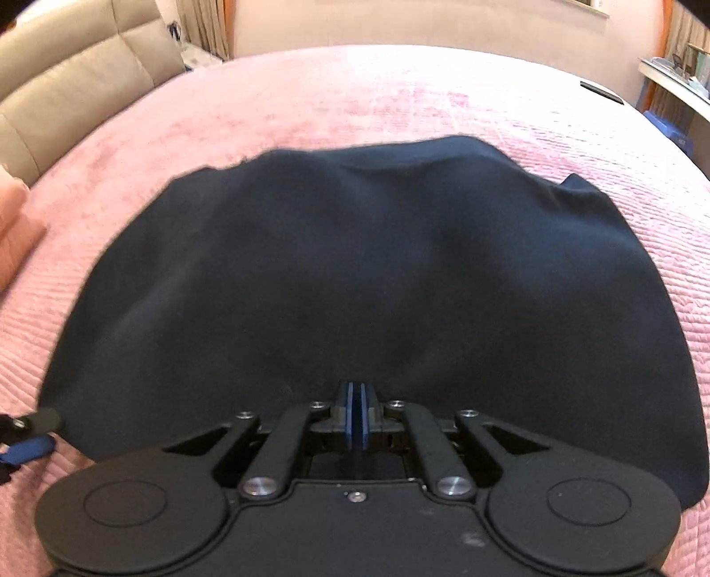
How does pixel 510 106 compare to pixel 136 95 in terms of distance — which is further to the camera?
pixel 136 95

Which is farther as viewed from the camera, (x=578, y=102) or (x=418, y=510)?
(x=578, y=102)

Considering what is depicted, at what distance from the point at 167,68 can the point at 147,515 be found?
1.62m

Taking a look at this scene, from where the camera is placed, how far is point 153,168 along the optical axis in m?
0.40

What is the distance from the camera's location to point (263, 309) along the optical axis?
0.17 metres

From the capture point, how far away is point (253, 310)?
6.62 inches

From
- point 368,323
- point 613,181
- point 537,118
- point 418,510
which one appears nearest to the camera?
point 418,510

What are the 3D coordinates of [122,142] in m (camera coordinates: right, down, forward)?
(-0.532, -0.376, 0.530)

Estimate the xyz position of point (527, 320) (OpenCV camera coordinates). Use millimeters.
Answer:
(87, 6, 151)

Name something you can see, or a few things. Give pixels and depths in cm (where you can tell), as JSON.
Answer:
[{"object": "dark navy garment", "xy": [364, 274], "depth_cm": 17.3}, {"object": "pink quilted bed", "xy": [378, 88], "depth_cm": 50.8}, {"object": "beige padded headboard", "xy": [75, 79]}]

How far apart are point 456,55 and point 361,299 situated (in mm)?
1008

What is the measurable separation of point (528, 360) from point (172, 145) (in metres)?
0.58

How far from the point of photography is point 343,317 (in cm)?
16.5

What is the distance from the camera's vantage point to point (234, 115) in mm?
484

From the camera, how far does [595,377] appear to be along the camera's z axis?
13.5 centimetres

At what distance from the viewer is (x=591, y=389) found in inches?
5.23

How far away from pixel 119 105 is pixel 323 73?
84.7 centimetres

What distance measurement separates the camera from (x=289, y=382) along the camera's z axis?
155mm
